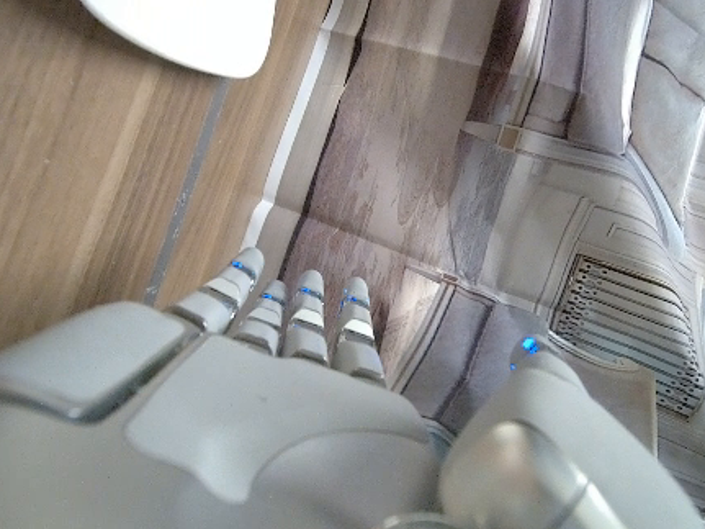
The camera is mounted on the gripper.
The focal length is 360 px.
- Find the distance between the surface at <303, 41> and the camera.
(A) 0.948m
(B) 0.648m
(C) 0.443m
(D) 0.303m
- (C) 0.443m
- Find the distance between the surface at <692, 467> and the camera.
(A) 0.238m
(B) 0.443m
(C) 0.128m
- (B) 0.443m
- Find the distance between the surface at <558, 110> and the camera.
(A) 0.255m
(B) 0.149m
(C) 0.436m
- (C) 0.436m
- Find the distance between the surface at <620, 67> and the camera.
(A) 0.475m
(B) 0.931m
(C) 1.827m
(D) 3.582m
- (A) 0.475m
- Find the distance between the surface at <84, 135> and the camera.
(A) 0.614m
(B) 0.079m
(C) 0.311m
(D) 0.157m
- (D) 0.157m
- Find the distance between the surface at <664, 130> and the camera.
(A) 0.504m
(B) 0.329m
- (A) 0.504m
